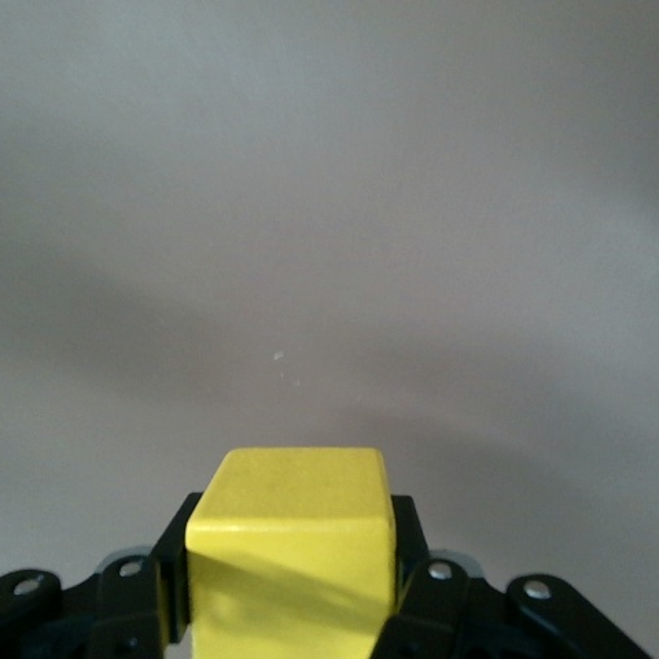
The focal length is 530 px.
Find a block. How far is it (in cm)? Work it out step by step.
Position in the image: (290, 532)
Endpoints: (188, 553), (394, 553)
Apparent span = 394 - 188 = 206 px
Real span ≈ 4.7 cm
Distance = focal length × real span / apparent span = 530 × 4.7 / 206 = 12.1 cm
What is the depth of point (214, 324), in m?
0.318
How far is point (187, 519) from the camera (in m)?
0.139
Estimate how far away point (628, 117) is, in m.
0.278
